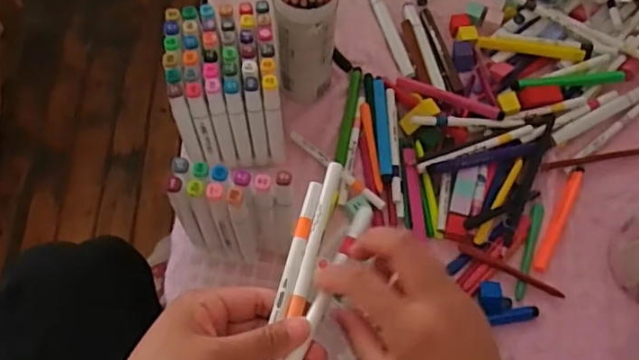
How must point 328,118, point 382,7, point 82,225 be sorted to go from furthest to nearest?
point 82,225
point 382,7
point 328,118

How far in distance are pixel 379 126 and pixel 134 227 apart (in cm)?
71.3

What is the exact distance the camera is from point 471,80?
0.72m

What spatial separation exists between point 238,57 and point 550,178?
0.37 meters

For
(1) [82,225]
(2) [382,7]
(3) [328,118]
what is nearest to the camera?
(3) [328,118]

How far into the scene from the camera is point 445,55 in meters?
0.73

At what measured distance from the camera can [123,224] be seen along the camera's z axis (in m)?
1.22

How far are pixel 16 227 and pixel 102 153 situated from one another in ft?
0.74

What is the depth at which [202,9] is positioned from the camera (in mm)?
571

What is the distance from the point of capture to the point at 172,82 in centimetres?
53.8

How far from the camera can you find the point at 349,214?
25.62 inches

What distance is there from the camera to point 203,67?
54.3 cm

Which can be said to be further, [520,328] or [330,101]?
[330,101]

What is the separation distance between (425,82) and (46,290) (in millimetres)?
464

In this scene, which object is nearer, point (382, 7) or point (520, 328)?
point (520, 328)

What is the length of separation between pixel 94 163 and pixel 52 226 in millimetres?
155

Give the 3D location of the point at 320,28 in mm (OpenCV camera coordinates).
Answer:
(1, -152, 592)

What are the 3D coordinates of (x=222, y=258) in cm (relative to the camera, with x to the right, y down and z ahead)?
(-10.1, 8.2, 61.9)

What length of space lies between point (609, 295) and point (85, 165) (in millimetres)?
1039

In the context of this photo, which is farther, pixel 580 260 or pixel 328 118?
pixel 328 118

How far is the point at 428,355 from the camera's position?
0.33 metres

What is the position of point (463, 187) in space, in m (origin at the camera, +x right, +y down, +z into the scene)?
(0.155, 0.008, 0.647)

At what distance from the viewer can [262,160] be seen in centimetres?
66.5
